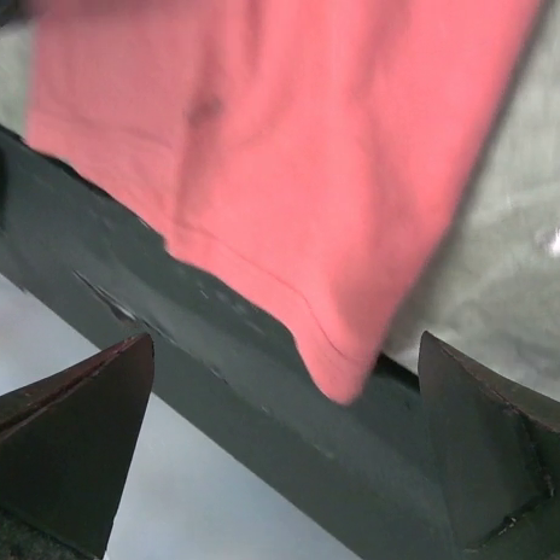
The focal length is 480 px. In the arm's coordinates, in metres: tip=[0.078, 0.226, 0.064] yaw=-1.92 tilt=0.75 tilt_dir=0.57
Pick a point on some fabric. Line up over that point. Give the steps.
Fabric: at (297, 139)
Where the gripper would land: (349, 300)
Error right in the picture ≈ -0.036 m
Error up in the picture ≈ 0.053 m
Picture right, in the arm's axes = (cos(yaw), sin(yaw)) = (cos(-1.92), sin(-1.92)) = (-0.342, -0.940)
Picture up, in the arm's axes = (-sin(yaw), cos(yaw)) = (0.940, -0.342)
Move = error right × picture right + error up × picture up = -0.036 × (-0.342, -0.940) + 0.053 × (0.940, -0.342) = (0.062, 0.016) m
Target = tip + move = (0.078, 0.226) + (0.062, 0.016) = (0.140, 0.242) m
Length of the move = √(0.062² + 0.016²) = 0.064 m
Lined up to begin with (within 0.02 m)? 0.064 ≥ 0.02, so no
